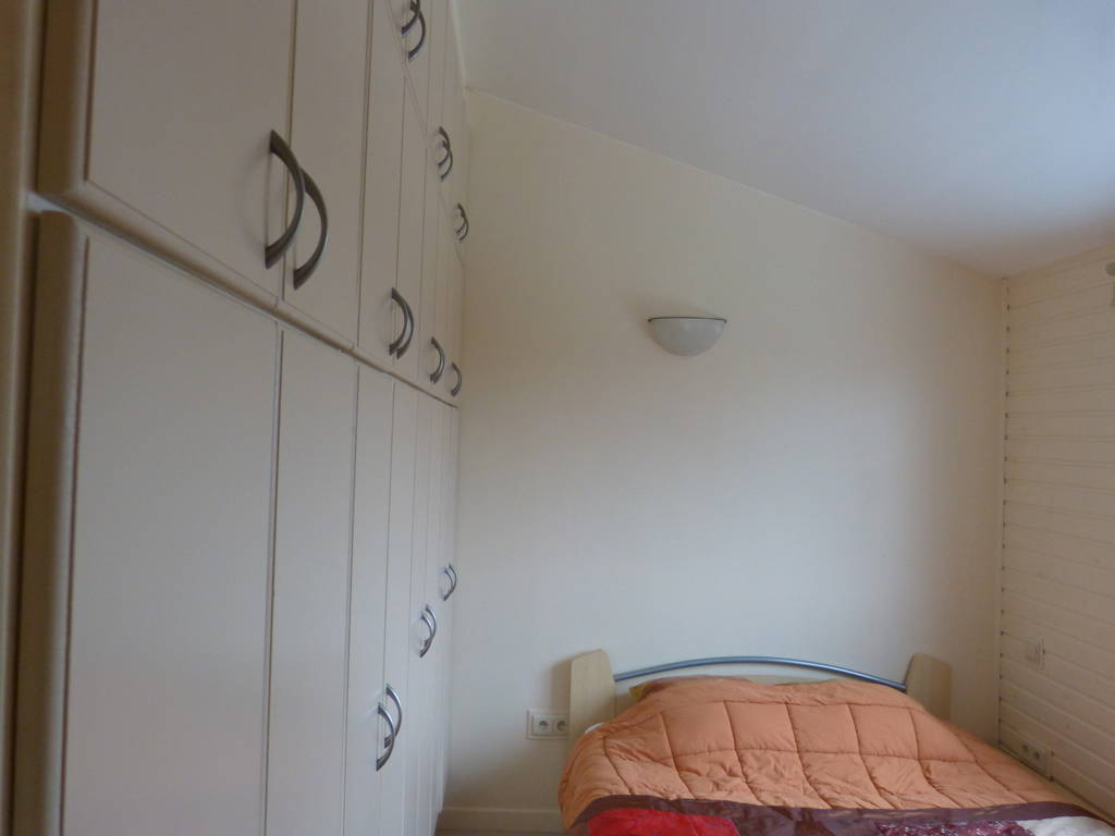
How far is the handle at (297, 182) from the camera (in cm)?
73.9
